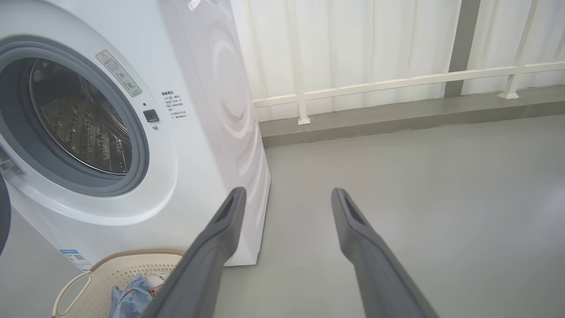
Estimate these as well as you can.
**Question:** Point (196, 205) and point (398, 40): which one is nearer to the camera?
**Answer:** point (196, 205)

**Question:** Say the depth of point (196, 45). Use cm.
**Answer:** approx. 38.6 cm

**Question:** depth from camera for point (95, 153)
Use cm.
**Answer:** approx. 62.4 cm

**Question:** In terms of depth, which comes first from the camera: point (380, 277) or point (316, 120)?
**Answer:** point (380, 277)

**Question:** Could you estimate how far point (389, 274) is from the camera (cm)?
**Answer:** approx. 6.4 cm

